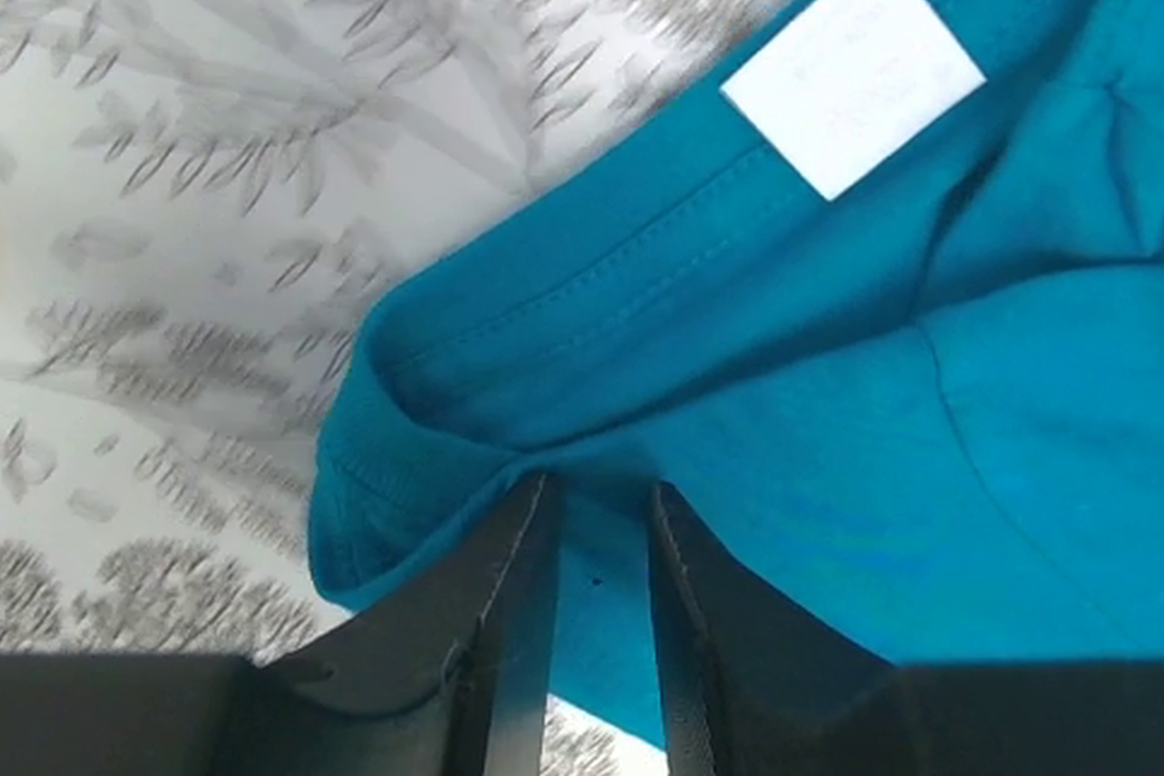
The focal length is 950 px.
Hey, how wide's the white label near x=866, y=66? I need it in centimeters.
Around 2.6 cm.
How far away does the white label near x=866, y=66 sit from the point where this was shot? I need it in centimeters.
Around 12.1 cm.
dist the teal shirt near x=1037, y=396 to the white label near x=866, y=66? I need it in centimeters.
Around 5.6 cm.
